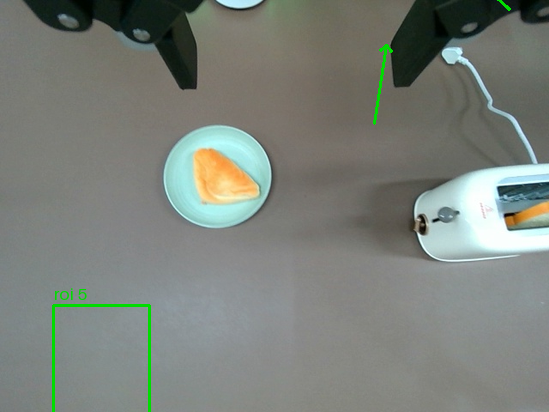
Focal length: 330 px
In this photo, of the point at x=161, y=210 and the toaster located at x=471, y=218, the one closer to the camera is the toaster located at x=471, y=218.
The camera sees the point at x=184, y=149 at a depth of 63.6 centimetres.
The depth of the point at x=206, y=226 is 60.5 centimetres.
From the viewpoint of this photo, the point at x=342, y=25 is 72.6 centimetres away.
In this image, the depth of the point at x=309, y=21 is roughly 72.5 centimetres.
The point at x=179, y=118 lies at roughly 66.3 centimetres from the camera.
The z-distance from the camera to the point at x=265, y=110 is 67.3 centimetres.
